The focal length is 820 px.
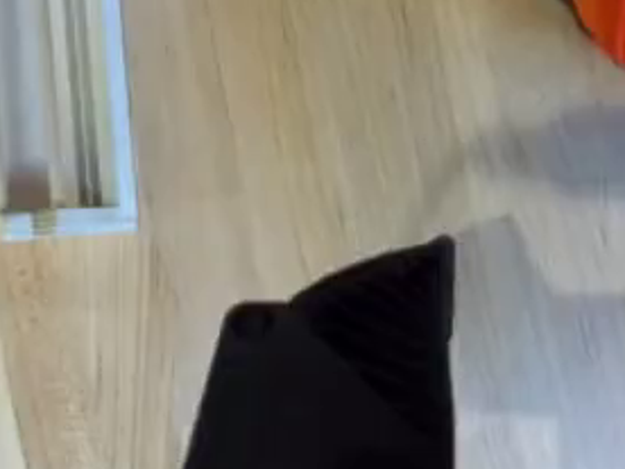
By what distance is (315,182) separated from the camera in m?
0.316

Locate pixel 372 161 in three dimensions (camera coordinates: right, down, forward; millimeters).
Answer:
(22, -27, 304)

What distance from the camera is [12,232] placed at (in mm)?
310

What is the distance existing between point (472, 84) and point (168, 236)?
0.459 ft

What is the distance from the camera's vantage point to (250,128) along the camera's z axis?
32.9 cm

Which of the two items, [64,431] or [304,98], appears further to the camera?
[64,431]

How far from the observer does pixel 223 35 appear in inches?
13.10

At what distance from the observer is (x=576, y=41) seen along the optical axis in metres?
0.266

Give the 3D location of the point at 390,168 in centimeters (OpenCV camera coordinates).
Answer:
(2.9, -2.4, 30.1)

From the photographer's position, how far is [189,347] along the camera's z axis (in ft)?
1.135

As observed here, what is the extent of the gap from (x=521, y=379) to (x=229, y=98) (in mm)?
156

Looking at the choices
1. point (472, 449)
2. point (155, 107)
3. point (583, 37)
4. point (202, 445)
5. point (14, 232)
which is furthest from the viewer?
point (155, 107)

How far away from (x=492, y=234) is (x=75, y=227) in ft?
0.515

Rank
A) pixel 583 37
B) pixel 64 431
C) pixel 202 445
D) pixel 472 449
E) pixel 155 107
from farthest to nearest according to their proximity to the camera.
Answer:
1. pixel 64 431
2. pixel 155 107
3. pixel 472 449
4. pixel 583 37
5. pixel 202 445

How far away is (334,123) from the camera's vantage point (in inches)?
12.25

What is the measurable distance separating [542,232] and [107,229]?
0.173m

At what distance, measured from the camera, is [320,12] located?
1.024ft

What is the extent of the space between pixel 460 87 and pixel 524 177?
0.130 feet

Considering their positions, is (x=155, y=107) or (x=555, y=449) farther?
(x=155, y=107)

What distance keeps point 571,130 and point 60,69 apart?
0.675 feet

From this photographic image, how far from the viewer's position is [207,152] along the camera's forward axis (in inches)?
13.33

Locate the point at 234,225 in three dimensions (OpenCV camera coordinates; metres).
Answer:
(-0.029, -0.004, 0.334)

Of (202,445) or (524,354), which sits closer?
(202,445)
